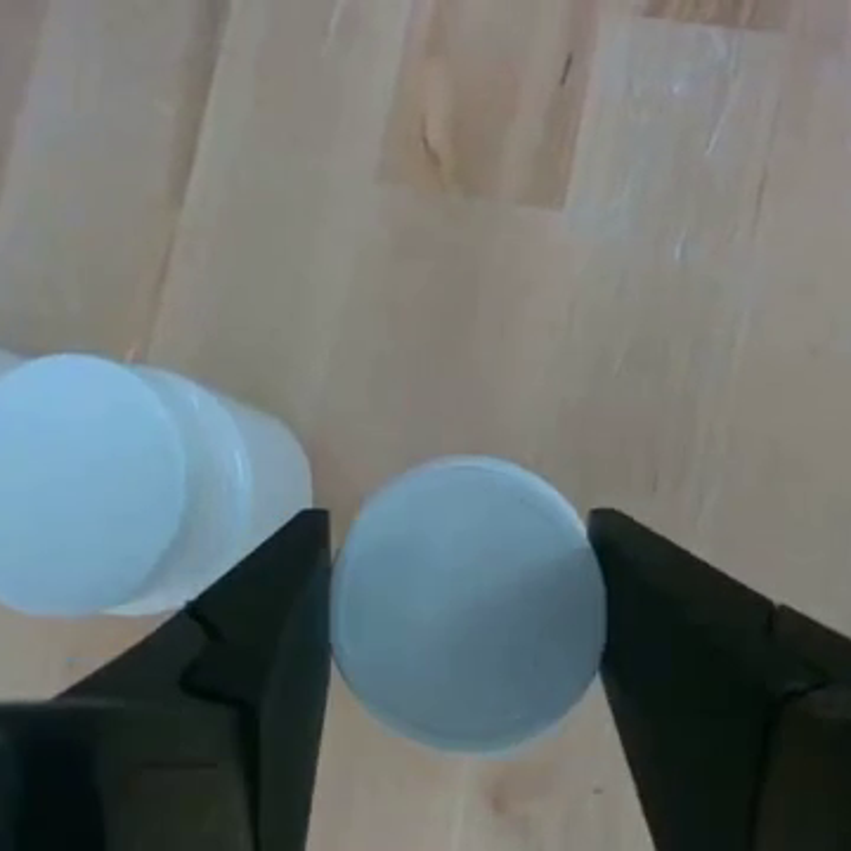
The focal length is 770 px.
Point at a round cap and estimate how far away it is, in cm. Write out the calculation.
Position in the image: (466, 577)
Edge pixels: (468, 457), (468, 750)
Size in pixels = 750 - 457 = 293 px
Real size: about 3.7 cm
Distance = focal length * real size / size in pixels = 770 * 3.7 / 293 = 9.7 cm
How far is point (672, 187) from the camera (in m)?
0.172
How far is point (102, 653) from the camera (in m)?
0.173
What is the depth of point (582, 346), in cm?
17.0
